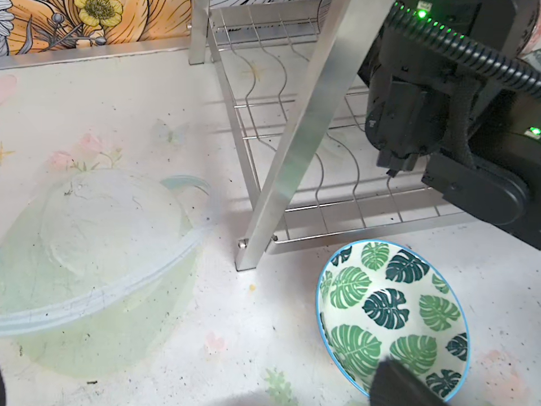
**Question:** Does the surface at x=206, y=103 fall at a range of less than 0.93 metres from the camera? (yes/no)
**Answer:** yes

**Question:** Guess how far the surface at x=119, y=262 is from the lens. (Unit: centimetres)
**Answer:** 36.1 centimetres

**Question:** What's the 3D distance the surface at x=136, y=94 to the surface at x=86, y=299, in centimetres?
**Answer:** 24.0 centimetres

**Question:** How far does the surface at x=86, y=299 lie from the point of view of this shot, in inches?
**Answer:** 13.4 inches

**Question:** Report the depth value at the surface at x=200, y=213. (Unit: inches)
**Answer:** 15.8 inches

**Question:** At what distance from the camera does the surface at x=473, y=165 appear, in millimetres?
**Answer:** 256 millimetres

